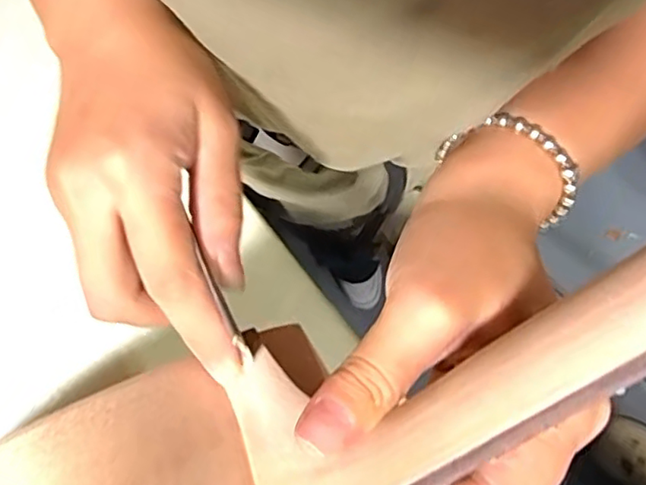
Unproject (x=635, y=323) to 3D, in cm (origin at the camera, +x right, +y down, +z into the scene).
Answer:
(6.2, 1.5, 13.1)

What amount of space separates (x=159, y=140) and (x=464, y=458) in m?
0.120

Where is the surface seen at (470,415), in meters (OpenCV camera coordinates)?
(0.034, 0.040, 0.153)

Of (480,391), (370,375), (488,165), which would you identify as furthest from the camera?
(488,165)

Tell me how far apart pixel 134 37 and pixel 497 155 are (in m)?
0.139

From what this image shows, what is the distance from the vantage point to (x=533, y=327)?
150 mm

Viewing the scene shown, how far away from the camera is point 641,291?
0.434 ft

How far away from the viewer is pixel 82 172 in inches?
7.00

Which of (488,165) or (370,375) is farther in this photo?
(488,165)

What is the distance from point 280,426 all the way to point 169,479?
0.122 ft

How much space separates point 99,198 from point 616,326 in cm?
14.4

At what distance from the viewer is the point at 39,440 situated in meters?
0.170

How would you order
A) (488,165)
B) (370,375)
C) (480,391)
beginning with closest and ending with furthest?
(480,391)
(370,375)
(488,165)

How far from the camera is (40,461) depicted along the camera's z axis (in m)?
0.168

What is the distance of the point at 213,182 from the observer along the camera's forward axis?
19.3 cm

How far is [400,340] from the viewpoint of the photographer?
17.8cm

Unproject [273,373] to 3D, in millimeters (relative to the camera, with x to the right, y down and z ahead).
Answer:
(-18, 43, 205)

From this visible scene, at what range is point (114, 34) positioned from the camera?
7.58 inches

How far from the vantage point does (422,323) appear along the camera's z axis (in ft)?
0.582

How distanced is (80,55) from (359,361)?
5.66 inches

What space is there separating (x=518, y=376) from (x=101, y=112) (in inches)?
5.62

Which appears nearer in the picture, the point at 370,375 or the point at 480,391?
the point at 480,391
